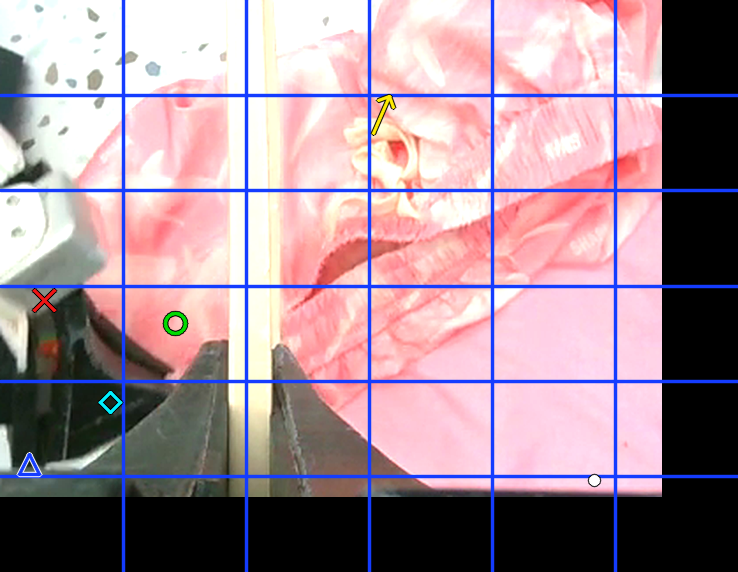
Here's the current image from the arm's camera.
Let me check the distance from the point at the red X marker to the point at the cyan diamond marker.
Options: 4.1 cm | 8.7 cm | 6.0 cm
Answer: 8.7 cm
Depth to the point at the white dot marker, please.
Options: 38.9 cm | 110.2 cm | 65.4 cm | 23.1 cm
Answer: 38.9 cm
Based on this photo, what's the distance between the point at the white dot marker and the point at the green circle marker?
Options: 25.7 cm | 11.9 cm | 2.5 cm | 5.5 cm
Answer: 25.7 cm
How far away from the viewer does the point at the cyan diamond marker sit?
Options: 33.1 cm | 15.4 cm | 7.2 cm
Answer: 33.1 cm
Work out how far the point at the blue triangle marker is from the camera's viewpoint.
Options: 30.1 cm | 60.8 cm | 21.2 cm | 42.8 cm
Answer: 30.1 cm
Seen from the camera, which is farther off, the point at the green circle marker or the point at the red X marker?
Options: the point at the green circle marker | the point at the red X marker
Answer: the point at the green circle marker
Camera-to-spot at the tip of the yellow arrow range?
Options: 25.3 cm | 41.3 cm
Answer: 41.3 cm
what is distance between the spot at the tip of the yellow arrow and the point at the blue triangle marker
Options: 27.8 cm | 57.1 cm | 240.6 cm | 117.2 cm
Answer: 27.8 cm
